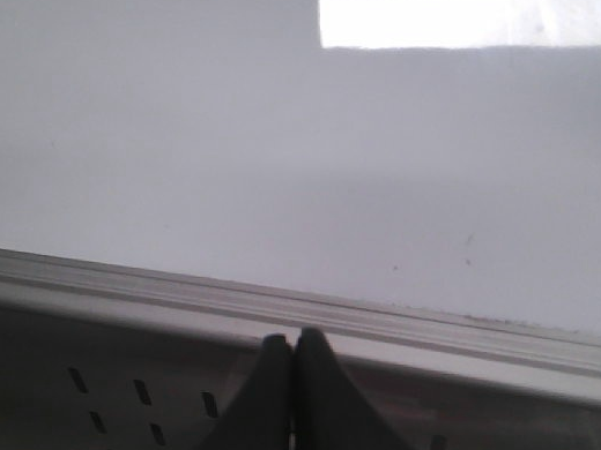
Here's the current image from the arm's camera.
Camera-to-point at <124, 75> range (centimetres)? about 21.7 centimeters
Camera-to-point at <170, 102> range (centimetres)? about 21.3 centimeters
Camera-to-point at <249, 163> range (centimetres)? about 20.7 centimeters
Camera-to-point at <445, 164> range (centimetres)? about 19.4 centimeters
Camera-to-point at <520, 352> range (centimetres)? about 19.4 centimeters
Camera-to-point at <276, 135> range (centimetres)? about 20.5 centimeters
